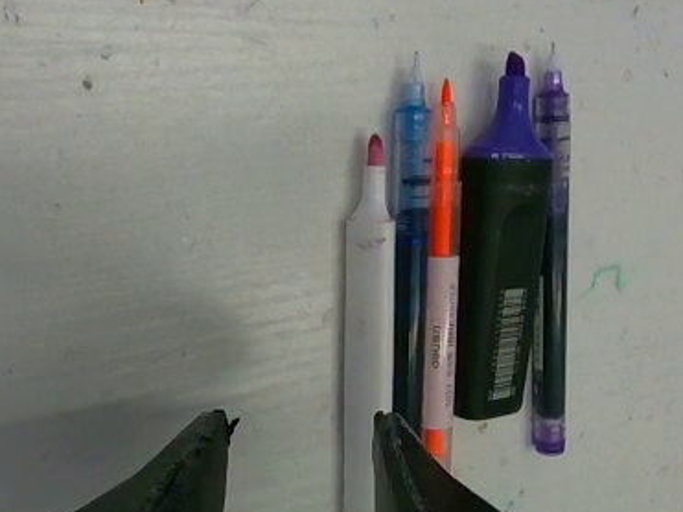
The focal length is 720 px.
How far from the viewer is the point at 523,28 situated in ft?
0.656

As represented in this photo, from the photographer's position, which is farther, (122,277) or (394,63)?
(394,63)

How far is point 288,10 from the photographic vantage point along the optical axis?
167 millimetres

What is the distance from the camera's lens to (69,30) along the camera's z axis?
14.6 cm

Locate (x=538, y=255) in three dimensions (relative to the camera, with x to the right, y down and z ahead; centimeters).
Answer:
(5.4, 0.0, 19.6)

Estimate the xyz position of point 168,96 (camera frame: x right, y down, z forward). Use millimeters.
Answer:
(-37, -34, 157)

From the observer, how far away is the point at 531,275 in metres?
0.196

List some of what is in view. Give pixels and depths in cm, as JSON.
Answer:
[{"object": "white-bodied pen", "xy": [367, 347], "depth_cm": 18.3}, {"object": "black highlighter", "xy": [503, 284], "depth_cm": 19.1}]

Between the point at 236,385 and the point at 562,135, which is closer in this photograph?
the point at 236,385

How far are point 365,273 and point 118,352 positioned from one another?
62mm

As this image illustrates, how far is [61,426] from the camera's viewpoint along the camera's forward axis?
155 millimetres

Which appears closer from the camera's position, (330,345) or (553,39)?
(330,345)

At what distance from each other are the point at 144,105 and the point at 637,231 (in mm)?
161

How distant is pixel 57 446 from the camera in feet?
0.508

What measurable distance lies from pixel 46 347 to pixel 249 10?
0.086 metres

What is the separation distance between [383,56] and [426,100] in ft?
0.049

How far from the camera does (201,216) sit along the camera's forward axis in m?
0.164

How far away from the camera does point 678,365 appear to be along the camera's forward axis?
25.5cm
